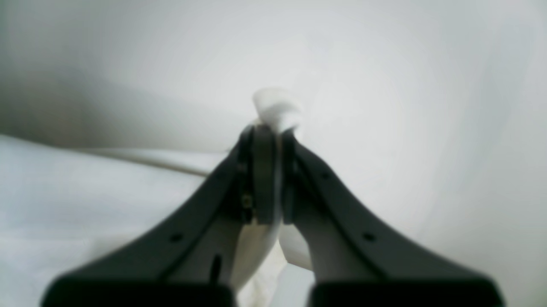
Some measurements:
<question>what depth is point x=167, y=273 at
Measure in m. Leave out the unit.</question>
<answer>0.047</answer>
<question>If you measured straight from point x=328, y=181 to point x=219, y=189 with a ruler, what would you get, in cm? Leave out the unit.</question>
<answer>3.7</answer>
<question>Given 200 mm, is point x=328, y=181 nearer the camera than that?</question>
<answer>yep</answer>
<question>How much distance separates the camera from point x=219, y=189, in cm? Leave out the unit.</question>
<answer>7.8</answer>
